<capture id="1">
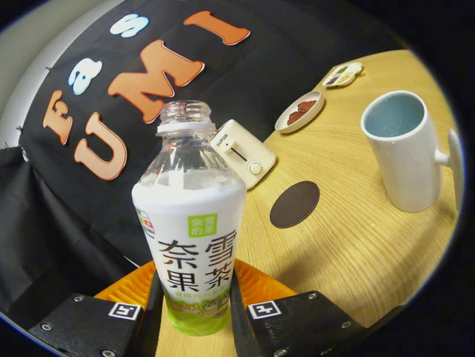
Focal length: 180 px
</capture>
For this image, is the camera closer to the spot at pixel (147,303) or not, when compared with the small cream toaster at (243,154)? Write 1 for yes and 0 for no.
1
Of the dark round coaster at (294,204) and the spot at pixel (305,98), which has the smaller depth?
the dark round coaster at (294,204)
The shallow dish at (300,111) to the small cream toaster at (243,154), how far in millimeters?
279 mm
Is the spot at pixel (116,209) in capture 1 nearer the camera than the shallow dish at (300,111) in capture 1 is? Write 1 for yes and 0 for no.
0
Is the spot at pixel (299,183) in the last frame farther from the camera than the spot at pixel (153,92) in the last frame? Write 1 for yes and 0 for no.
0
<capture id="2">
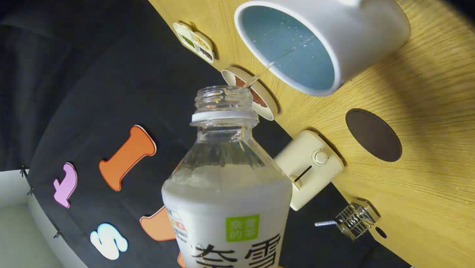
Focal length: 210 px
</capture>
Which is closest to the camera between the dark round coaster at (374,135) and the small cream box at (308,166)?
the dark round coaster
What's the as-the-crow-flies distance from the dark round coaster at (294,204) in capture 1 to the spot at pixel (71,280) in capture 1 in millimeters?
895 mm
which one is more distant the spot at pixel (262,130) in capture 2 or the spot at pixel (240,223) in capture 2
the spot at pixel (262,130) in capture 2
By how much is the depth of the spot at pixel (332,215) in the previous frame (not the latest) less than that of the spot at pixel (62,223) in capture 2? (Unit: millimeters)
569 mm
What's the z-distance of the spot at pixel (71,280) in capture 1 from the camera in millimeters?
412 mm
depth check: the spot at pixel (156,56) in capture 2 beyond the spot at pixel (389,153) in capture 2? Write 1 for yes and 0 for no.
1
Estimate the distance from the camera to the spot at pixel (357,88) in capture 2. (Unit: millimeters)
192 mm
